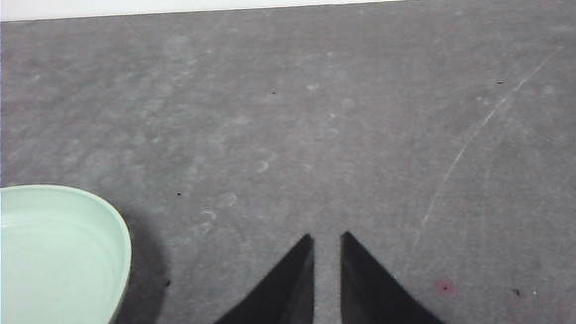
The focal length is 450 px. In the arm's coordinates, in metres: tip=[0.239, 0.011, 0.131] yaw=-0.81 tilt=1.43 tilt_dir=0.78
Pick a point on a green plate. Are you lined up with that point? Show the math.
Green plate: pixel (64, 237)
Going straight down, the gripper lands: below the image
Offset right in the image ≈ -0.181 m
Offset up in the image ≈ 0.129 m
Image right, in the arm's axes = (cos(yaw), sin(yaw)) = (cos(-0.81), sin(-0.81)) = (0.689, -0.724)
Image up, in the arm's axes = (-sin(yaw), cos(yaw)) = (0.724, 0.689)
Move = offset right · image right + offset up · image up = -0.181 · (0.689, -0.724) + 0.129 · (0.724, 0.689) = (-0.031, 0.220) m
Goal = tip + move = (0.239, 0.011) + (-0.031, 0.220) = (0.208, 0.231) m
Length of the move = √((-0.031)² + 0.220²) = 0.222 m
Lined up (within 0.02 m)? 0.222 ≥ 0.02, so no
